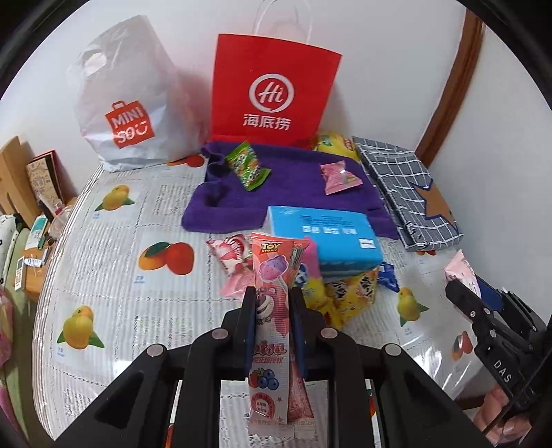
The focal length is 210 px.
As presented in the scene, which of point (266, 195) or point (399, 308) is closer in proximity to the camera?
point (399, 308)

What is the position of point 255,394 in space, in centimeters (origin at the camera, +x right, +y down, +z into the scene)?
(-0.8, 7.1, 7.9)

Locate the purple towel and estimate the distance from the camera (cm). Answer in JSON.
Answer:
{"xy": [293, 165], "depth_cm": 44.4}

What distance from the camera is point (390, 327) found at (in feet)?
0.843

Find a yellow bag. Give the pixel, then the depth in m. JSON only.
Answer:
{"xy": [332, 142], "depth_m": 0.477}

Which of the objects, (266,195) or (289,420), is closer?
(289,420)

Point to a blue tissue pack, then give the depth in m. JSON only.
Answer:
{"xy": [328, 237], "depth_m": 0.261}

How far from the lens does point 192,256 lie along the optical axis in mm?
278

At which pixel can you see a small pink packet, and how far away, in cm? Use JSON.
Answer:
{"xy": [339, 177], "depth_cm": 39.2}

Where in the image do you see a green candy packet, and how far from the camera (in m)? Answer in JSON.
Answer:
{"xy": [247, 165], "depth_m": 0.357}

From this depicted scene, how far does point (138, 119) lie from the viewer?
284 millimetres

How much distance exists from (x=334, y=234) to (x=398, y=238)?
211mm

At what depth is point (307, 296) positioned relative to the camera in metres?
0.182

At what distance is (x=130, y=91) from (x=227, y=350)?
1.286 feet

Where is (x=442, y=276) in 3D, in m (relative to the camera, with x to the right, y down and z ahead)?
(0.361, 0.078, 0.341)

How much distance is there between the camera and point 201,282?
25.8 centimetres

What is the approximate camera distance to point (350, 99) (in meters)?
0.457

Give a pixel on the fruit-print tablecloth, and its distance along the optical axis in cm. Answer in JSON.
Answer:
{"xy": [114, 275], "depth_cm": 23.1}

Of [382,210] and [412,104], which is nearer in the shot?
[382,210]

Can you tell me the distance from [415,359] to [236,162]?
448 millimetres

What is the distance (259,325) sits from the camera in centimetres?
9.7

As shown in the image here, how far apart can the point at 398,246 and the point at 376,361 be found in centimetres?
37.0

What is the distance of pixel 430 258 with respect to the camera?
36.5 centimetres
